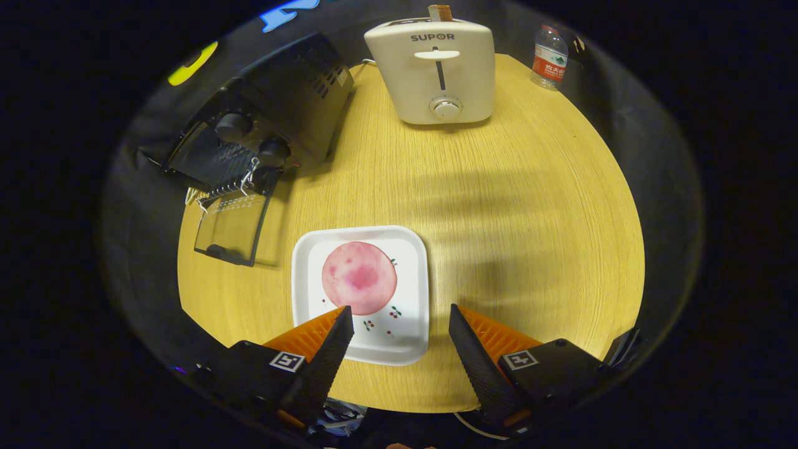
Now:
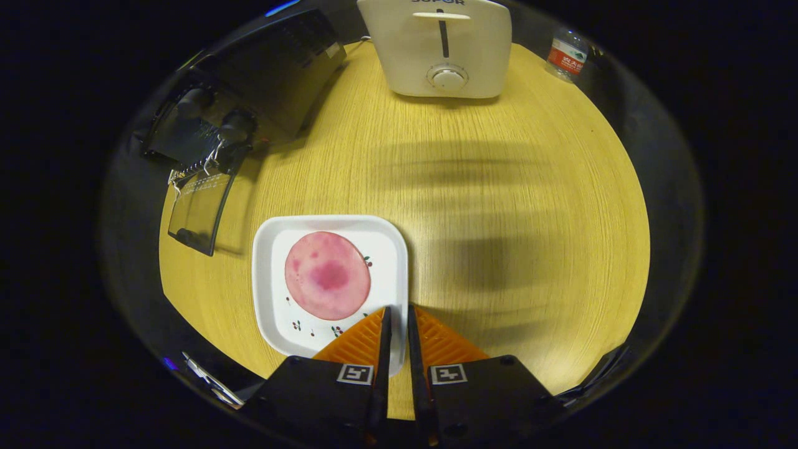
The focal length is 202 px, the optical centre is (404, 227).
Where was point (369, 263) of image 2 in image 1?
[395, 264]
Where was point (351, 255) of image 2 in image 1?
[380, 259]
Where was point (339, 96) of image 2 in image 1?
[353, 125]
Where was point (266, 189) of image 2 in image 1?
[299, 208]
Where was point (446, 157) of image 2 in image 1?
[450, 177]
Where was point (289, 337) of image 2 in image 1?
hidden
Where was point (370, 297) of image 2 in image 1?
[396, 293]
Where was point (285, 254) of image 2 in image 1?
[322, 262]
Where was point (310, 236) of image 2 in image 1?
[345, 245]
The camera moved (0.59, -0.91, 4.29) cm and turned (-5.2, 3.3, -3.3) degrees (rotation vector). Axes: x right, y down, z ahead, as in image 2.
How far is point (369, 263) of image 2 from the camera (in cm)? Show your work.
In image 1: (395, 264)
Lens distortion: small
Without the rotation = (395, 264) rotated by (5.2, -3.3, 3.3) degrees = (382, 245)
Disparity in y = 245 - 263 = -18 px
Pixels from centre = 245 - 227 = 18 px
Depth = (focal length * move down - pixels from centre * move ahead) / disparity = (202 * (-0.91) - 18 * 4.29) / (-18) = (-183.82 - 77.22) / (-18) = -261.04 / (-18) = 14.5 cm
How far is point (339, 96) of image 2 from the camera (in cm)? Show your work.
In image 1: (353, 125)
Lens distortion: too large to triangulate
Depth by eye ≈ 20.8 cm
